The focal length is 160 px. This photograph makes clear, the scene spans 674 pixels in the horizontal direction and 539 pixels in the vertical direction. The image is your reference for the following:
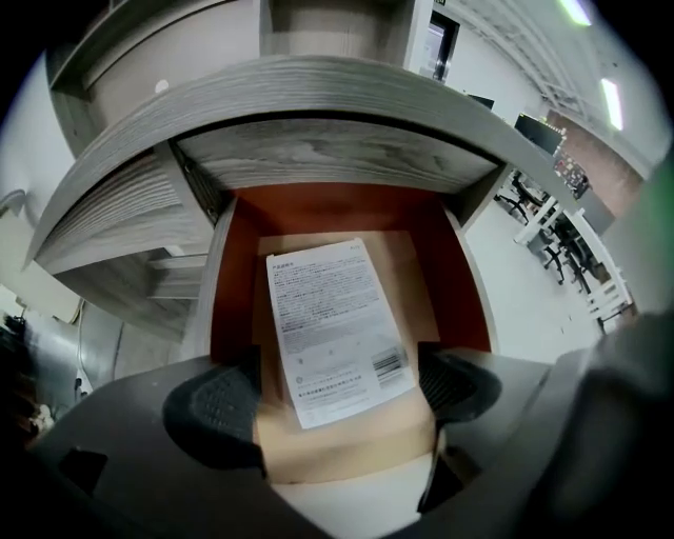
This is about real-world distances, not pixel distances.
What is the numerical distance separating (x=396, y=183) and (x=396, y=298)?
101 mm

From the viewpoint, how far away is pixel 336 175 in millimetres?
100

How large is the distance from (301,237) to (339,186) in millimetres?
68

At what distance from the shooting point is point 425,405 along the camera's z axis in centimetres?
11.3

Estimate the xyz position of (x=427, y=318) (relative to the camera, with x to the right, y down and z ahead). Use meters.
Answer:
(0.087, 0.049, 0.142)

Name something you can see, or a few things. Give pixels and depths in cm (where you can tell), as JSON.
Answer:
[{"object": "tan cardboard box", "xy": [347, 447]}, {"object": "white printed label", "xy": [331, 326]}, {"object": "open desk drawer", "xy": [237, 275], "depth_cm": 10.9}]

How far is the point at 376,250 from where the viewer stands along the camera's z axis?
0.162 m

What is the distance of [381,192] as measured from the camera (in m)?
0.123

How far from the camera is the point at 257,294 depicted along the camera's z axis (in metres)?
0.136

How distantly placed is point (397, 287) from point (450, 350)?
0.090 m

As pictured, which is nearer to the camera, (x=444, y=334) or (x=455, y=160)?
(x=455, y=160)

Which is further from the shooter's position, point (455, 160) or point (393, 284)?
point (393, 284)

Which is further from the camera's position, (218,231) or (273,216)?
(273,216)

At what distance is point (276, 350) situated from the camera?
0.121 m

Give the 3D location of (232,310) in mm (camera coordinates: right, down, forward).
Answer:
(-74, 29, 97)

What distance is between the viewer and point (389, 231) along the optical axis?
174mm

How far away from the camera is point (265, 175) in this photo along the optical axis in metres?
0.091

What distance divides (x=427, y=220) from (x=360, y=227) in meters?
0.070
